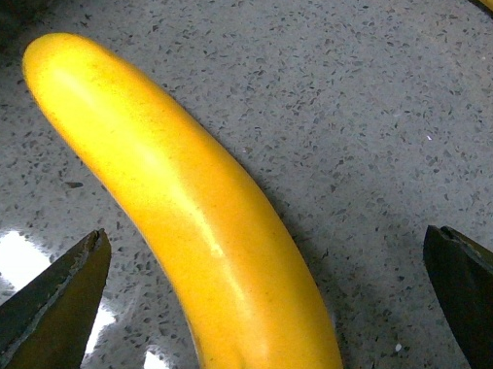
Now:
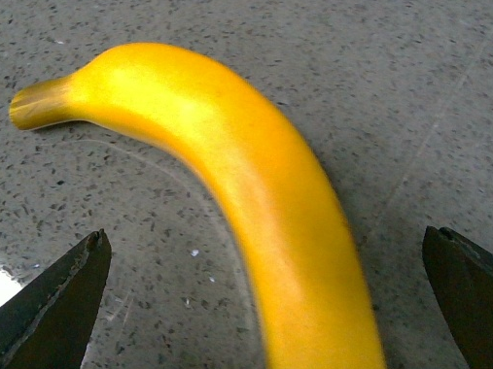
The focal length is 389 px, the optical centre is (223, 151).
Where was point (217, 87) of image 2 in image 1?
out of view
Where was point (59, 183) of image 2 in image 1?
[362, 7]
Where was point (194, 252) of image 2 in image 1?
[486, 57]
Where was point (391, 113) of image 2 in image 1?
out of view
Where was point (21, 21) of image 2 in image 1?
out of view
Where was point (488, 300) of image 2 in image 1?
on the gripper
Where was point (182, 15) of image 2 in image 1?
out of view
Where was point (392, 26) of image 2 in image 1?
out of view
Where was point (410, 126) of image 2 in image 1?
out of view
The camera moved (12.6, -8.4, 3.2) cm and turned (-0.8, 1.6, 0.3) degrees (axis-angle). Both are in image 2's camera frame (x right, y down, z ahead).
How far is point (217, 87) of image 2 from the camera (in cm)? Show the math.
In image 1: out of view, so can't triangulate
Estimated depth ≈ 12.8 cm
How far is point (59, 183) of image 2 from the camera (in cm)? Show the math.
In image 1: (362, 7)
Lens distortion: small
Corrected for the turn = (362, 7) rotated by (0.8, -1.6, -0.3) degrees = (350, 1)
Shift in x = 350 - 59 = 291 px
Pixels from centre = 350 - 223 = 127 px
Depth = (focal length · move right - pixels from centre · move ahead) / shift = (389 · 12.6 - 127 · 3.2) / 291 = (4901.4 - 406.4) / 291 = 4495 / 291 = 15.4 cm
